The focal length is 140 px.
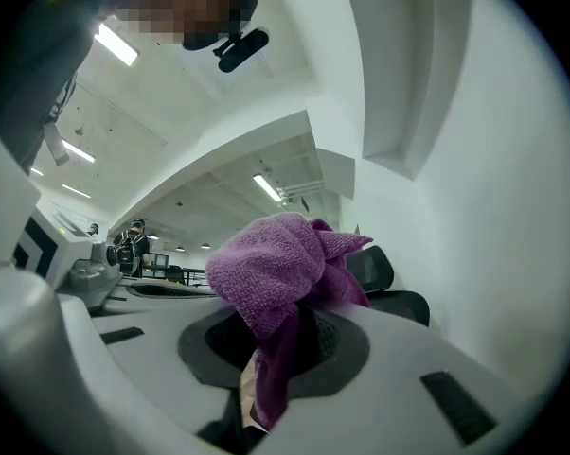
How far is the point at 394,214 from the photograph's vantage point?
42.8 centimetres

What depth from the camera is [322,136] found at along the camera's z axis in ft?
2.08

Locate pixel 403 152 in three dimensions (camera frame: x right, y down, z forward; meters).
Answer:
(0.459, -0.282, 0.418)

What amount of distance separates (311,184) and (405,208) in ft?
9.20

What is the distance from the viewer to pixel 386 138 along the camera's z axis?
16.51 inches

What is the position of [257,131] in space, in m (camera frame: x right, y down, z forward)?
(-0.232, -0.811, 1.054)

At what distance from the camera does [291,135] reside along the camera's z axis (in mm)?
1103

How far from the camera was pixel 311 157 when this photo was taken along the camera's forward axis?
2.62 m

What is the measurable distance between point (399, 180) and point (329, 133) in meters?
0.40

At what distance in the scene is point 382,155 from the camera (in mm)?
481

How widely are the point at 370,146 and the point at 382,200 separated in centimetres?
22.0

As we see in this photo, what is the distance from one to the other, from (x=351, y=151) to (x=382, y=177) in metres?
0.18

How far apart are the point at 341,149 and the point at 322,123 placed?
0.23 m

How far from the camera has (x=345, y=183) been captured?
2.523 ft

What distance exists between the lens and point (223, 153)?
124.8 centimetres

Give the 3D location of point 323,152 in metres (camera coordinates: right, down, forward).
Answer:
(0.192, -0.369, 0.644)

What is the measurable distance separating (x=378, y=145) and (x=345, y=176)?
265 millimetres

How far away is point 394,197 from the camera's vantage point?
43.6 centimetres
